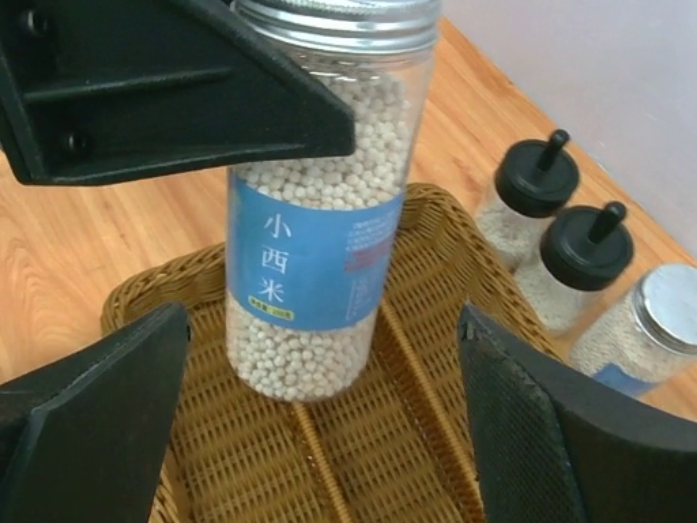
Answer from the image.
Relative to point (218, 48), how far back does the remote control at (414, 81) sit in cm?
I can't spot any remote control.
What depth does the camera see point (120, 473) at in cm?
10.5 cm
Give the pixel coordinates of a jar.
(320, 191)
